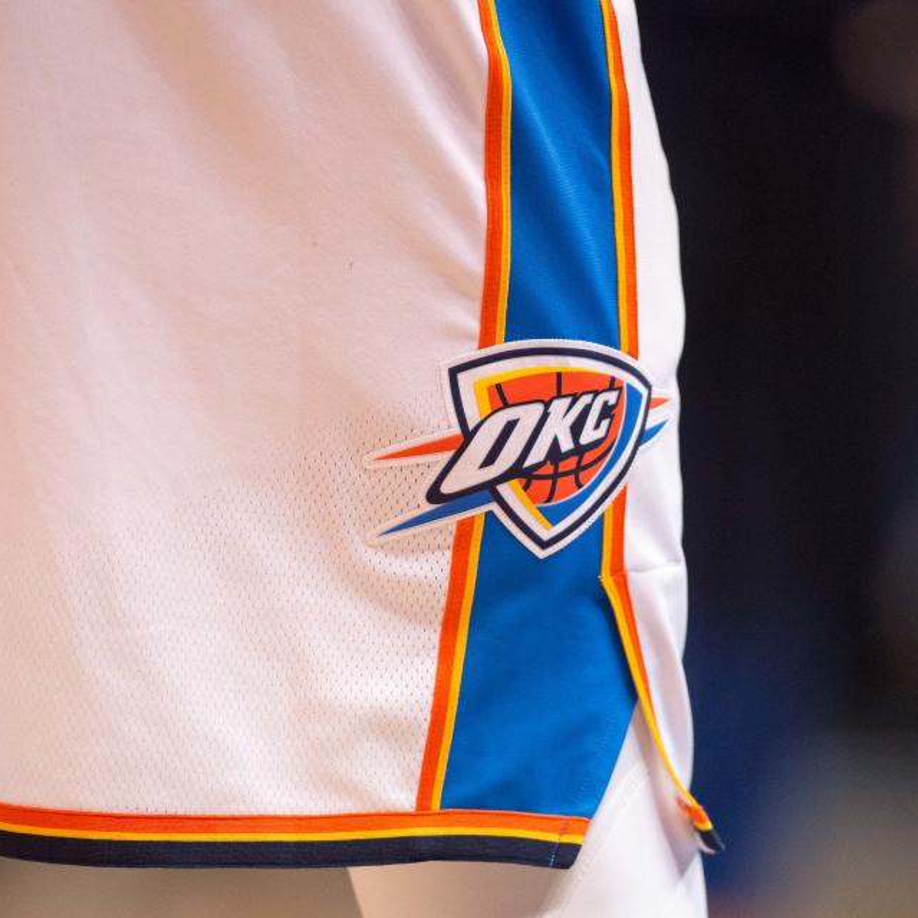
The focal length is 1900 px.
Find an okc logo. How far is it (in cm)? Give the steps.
Position in the image: (533, 438)
Endpoints: (375, 536), (648, 387)
Size in pixels = √((648 - 375)² + (536 - 387)²) = 311 px
Real size ≈ 12.8 cm
Depth = focal length · real size / size in pixels = 1900 · 12.8 / 311 = 78.2 cm
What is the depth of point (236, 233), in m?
0.765
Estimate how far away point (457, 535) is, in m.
0.779
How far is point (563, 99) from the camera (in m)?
0.809
